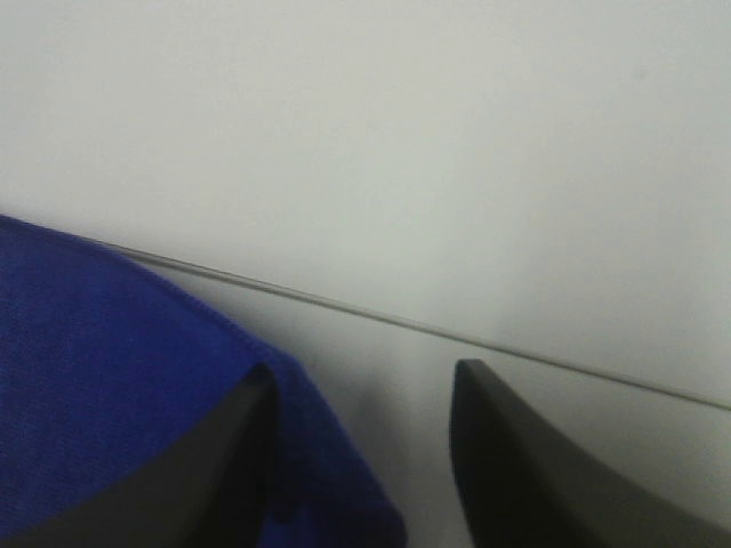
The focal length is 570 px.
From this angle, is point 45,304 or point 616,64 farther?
point 616,64

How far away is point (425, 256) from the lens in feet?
0.631

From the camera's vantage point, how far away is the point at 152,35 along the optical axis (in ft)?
0.772

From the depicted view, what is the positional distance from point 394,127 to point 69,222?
4.70 inches

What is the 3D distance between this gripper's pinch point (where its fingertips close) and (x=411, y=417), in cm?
5.3

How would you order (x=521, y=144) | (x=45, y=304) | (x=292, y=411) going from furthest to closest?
(x=521, y=144), (x=45, y=304), (x=292, y=411)

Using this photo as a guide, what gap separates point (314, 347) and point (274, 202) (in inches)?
2.17

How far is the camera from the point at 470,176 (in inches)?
8.15

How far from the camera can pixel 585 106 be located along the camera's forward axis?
222mm

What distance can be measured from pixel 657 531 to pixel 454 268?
13.0cm

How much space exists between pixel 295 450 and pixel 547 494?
0.087 metres

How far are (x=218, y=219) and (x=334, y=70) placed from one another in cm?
7.9

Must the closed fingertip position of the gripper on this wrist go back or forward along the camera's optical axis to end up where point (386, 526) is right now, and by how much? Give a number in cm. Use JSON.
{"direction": "forward", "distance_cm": 3.5}

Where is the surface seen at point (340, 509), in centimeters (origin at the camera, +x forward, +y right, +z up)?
(15.3, -0.7, -6.8)

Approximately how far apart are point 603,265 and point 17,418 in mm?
185

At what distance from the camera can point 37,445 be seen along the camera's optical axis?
159mm

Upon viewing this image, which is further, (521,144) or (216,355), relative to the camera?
(521,144)

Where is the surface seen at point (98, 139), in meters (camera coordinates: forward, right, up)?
(0.212, -0.098, 0.042)

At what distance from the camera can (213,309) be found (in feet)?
0.575

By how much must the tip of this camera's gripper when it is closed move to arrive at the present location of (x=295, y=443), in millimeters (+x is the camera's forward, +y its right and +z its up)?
(25, -18, -17)

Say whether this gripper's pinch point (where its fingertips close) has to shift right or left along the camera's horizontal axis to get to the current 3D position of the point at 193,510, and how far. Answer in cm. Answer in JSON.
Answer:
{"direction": "left", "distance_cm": 2.0}

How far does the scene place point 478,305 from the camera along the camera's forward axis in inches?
7.27

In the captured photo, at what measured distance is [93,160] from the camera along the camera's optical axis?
0.207m

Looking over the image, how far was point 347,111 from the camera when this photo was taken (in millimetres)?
219

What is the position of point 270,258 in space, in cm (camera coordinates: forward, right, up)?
(19.1, -3.2, -0.1)

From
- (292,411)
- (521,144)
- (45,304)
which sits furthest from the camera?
(521,144)

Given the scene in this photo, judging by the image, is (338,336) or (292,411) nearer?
(292,411)
